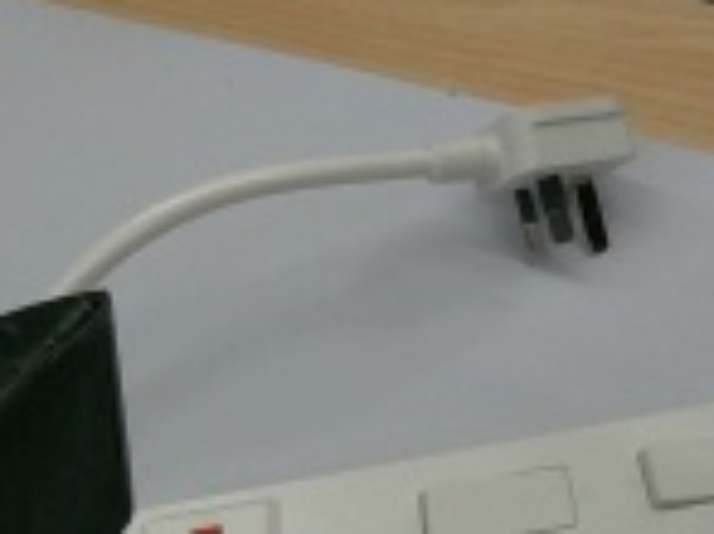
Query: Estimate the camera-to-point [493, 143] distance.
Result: Point [493, 143] sits about 26.4 cm away.
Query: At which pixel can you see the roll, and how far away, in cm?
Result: I can't spot any roll.
